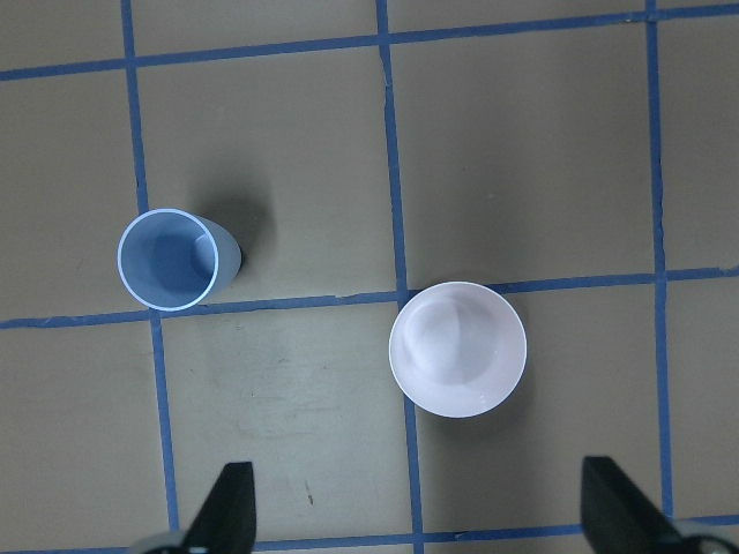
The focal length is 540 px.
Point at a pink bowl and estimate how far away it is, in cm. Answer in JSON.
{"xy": [458, 350], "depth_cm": 51.2}
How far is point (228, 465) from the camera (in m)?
0.14
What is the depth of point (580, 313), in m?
0.51
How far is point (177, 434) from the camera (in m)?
0.54
